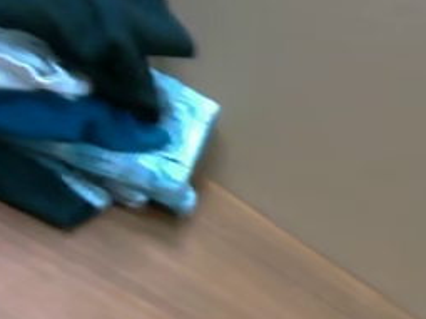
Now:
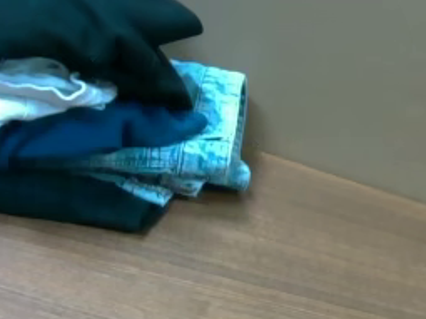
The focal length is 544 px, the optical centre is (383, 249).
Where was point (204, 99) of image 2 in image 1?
[172, 116]
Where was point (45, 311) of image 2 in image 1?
out of view
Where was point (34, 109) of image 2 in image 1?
[0, 78]
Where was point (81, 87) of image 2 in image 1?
[56, 72]
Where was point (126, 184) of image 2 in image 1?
[66, 175]
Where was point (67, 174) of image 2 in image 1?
[9, 149]
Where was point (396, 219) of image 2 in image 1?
[321, 283]
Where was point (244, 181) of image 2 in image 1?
[187, 207]
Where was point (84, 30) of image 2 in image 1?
[82, 24]
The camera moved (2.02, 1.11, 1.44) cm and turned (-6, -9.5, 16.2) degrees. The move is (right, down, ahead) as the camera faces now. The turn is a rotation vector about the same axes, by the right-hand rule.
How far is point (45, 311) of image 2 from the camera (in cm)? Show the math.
Match in image 1: out of view, so can't triangulate
Estimated depth ≈ 31.8 cm
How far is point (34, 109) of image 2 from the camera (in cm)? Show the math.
Match in image 1: (0, 78)
Lens distortion: too large to triangulate
Estimated depth ≈ 35.2 cm
